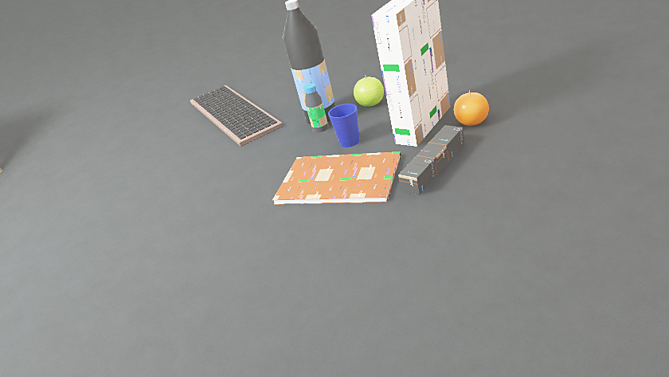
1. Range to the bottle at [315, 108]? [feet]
4.4 feet
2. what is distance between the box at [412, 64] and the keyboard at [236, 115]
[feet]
2.0 feet
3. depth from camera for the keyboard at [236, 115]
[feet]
5.1 feet
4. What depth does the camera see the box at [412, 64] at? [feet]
3.8 feet
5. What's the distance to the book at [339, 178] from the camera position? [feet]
3.8 feet
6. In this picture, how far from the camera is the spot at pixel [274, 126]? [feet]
4.8 feet
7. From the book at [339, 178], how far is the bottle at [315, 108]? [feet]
0.9 feet
